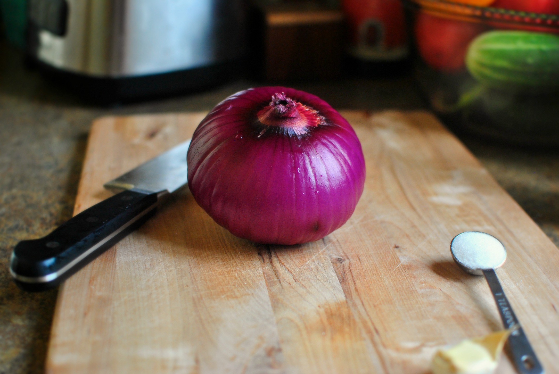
Query: Find the depth of the red onion at (275, 166). (Unit: inches)
Result: 16
Query: Between the spot at (278, 188) and the metal measuring spoon bowl at (477, 251), how far is it (inches)?
Result: 5
Query: What's the depth to the spoon handle at (517, 335) (inches)?
Result: 15
Query: Tell me which of the spot at (463, 87) and the spot at (278, 188) is more distant from the lens.
Result: spot at (463, 87)
Query: How far away does the spot at (252, 295) sit from the point where this was shot (inches)?
Result: 16
Query: Report the depth value at the metal measuring spoon bowl at (477, 251). (Unit: inches)
Result: 17
Query: So how far away from us is the spot at (462, 257) in this picture (inches)?
Result: 17
